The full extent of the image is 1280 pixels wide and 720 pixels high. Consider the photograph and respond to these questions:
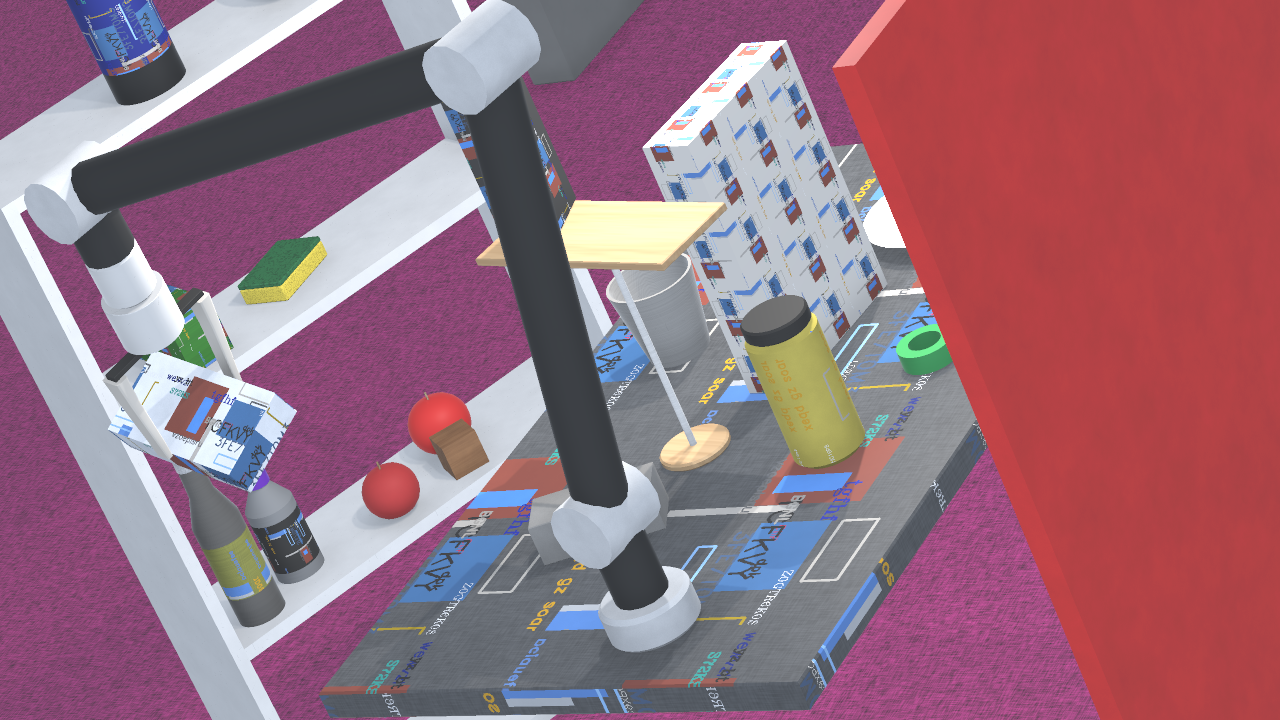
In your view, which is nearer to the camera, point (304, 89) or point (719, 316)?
point (304, 89)

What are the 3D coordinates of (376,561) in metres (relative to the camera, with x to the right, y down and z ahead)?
(-0.316, 0.241, 5.315)

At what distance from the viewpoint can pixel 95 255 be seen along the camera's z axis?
3.94 metres

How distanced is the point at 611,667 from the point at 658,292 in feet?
1.88

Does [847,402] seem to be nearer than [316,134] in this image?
No

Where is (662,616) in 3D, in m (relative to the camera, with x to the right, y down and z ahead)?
(0.019, 0.219, 3.784)

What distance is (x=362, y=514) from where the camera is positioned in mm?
5413

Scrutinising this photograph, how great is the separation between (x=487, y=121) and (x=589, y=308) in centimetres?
191.3

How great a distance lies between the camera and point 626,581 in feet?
12.42

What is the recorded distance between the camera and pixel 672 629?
379.2cm

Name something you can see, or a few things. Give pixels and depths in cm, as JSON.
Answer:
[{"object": "box", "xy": [767, 197], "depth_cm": 406.8}, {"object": "cup", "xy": [665, 311], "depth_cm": 419.8}]

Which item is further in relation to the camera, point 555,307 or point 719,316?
point 719,316

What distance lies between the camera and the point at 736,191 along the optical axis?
403.3 cm

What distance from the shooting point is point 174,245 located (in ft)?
23.73

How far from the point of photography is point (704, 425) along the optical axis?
4094 millimetres

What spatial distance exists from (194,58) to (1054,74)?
72.84 inches

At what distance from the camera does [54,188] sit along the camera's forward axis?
12.721 ft

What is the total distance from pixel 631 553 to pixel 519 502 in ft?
1.20
